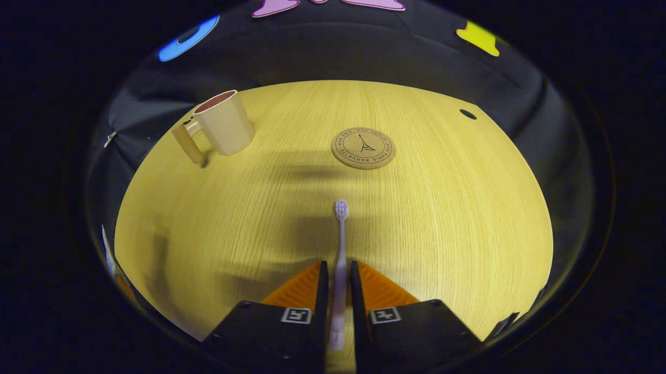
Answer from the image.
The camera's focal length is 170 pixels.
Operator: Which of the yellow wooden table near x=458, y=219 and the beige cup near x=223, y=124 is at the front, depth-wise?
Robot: the yellow wooden table
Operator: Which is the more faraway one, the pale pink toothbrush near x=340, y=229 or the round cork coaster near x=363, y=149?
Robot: the round cork coaster
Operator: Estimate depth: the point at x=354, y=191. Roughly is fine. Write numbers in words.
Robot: twenty centimetres
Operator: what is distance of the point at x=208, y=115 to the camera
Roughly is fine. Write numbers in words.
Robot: seventeen centimetres
